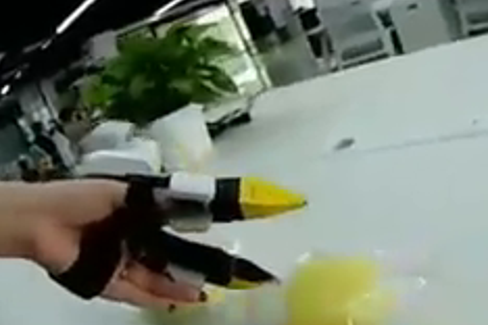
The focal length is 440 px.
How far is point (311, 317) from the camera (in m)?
0.29
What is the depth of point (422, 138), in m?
0.59
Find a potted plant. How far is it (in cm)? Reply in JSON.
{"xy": [157, 88], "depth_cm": 88.7}
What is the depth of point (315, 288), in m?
0.32
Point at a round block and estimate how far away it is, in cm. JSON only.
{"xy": [332, 311], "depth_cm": 28.7}
